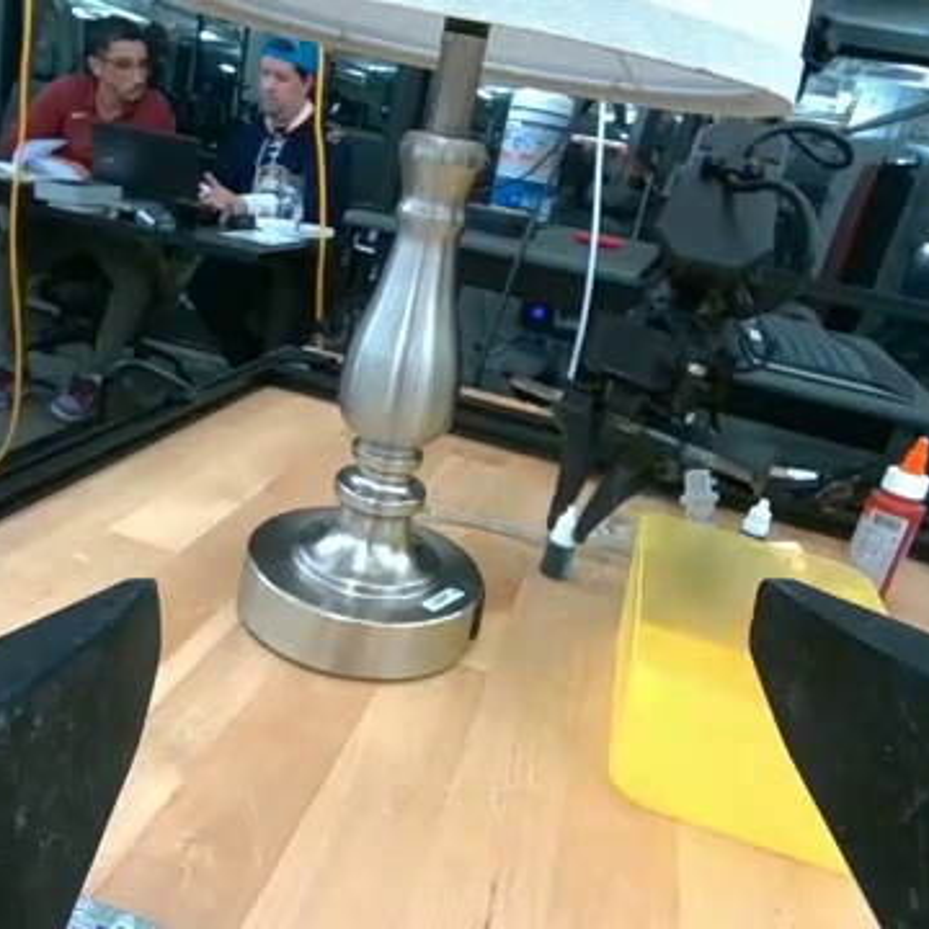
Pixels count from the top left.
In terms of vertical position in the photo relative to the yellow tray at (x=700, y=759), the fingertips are further up.
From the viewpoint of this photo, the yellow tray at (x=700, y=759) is 0.355m away.
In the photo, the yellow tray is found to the right of the gripper.
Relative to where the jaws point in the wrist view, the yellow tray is 0.180m down.
